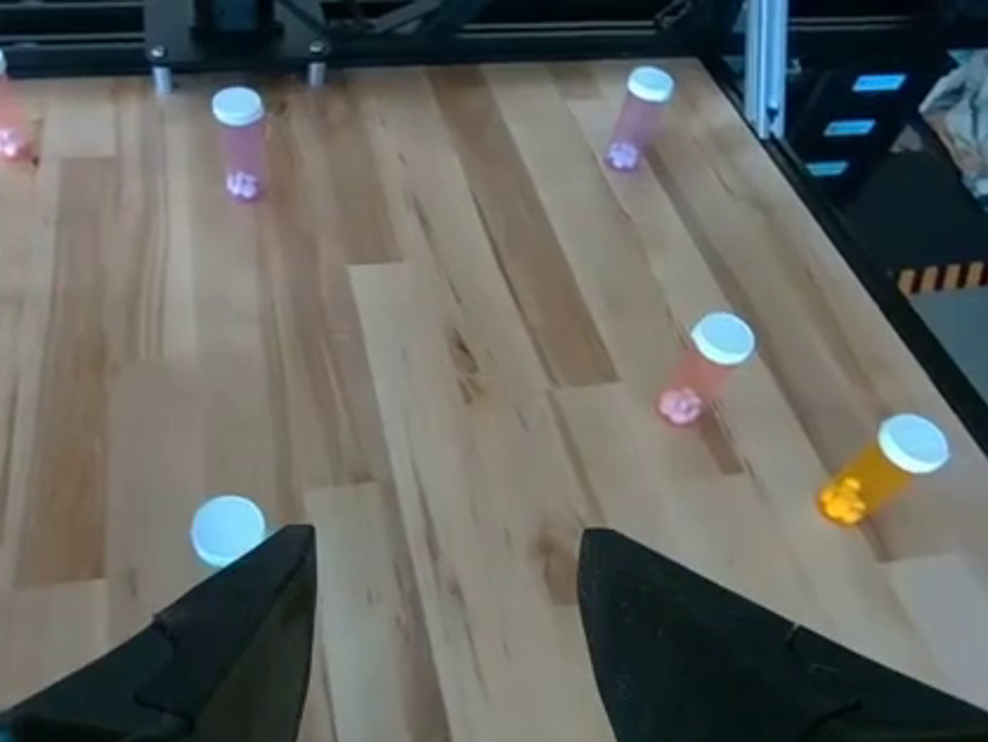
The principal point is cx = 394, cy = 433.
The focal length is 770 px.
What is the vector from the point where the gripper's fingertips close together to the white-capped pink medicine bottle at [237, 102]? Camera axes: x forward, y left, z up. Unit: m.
[0.316, 0.097, 0.203]
